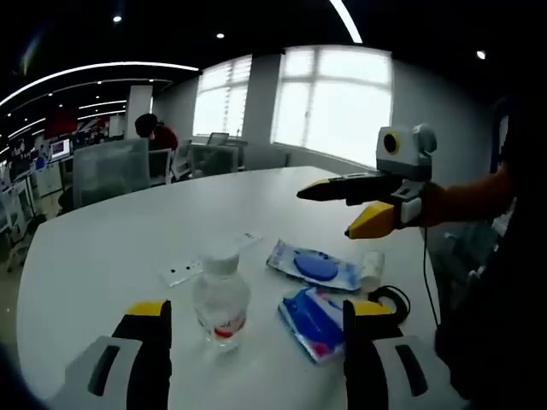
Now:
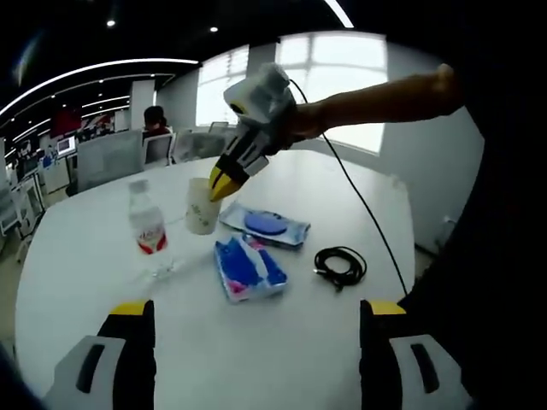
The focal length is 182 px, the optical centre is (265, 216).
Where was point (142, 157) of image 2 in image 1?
[147, 170]
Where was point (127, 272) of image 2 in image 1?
hidden
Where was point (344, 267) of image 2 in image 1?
[392, 307]
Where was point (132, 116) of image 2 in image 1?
[127, 122]
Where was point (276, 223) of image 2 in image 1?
[327, 265]
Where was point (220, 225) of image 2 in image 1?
[270, 270]
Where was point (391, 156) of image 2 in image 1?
hidden
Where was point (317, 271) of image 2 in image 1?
hidden
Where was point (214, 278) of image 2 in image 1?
[287, 340]
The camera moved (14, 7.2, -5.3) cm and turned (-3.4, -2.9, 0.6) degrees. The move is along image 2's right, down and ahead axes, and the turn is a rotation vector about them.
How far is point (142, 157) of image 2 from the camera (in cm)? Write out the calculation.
Match in image 1: (147, 170)
Lens distortion: too large to triangulate
Estimated depth ≈ 86.0 cm
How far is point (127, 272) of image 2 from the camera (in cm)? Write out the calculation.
Match in image 1: hidden, so can't triangulate
Estimated depth ≈ 27.4 cm
